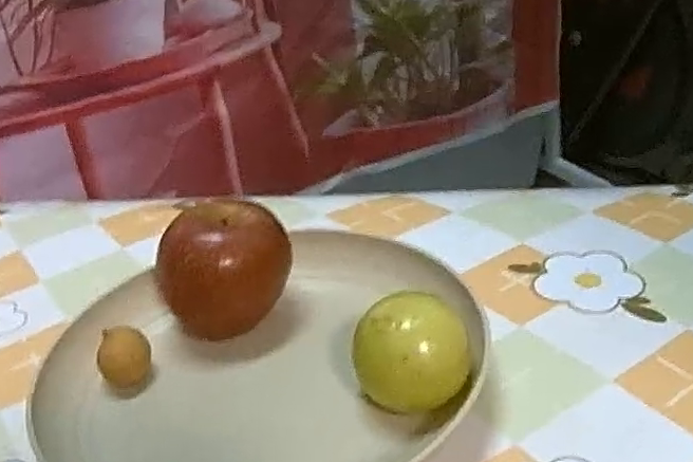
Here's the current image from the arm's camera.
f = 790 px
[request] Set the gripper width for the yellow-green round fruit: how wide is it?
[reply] Approx. 4.6 centimetres.
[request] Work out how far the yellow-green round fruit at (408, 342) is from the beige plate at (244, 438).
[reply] Approx. 7.8 centimetres.
